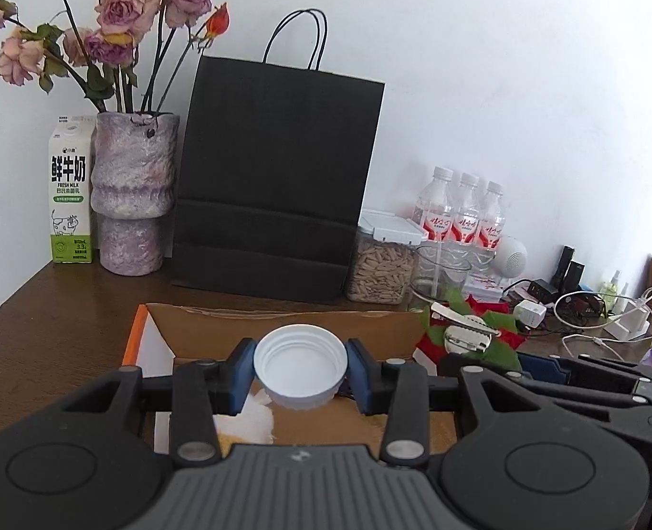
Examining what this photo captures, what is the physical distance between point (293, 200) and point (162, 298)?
225 millimetres

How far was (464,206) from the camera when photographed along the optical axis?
0.595 meters

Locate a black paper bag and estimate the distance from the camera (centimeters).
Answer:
(276, 178), 46.1 centimeters

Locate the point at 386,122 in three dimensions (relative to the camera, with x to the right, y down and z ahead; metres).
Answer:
(0.104, -0.237, 0.559)

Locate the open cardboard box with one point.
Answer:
(241,329)

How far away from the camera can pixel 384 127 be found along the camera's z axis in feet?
1.843

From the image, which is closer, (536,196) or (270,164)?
(270,164)

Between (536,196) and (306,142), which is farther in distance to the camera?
(536,196)

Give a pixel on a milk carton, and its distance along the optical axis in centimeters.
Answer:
(71,192), 42.7 centimeters

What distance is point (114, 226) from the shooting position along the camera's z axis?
449 mm

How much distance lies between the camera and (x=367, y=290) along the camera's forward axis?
550 mm

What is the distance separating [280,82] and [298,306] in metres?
0.314

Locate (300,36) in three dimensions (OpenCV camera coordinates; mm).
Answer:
(-35, -358, 477)

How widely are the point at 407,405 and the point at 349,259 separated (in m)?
0.464

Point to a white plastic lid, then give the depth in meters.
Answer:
(300, 360), 0.139 meters

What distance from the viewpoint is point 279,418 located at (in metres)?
0.305

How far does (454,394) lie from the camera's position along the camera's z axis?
0.098 m

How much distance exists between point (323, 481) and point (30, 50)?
0.485 meters

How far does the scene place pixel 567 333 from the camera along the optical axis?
582mm

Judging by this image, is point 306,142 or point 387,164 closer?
point 306,142

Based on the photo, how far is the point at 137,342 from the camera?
253 mm
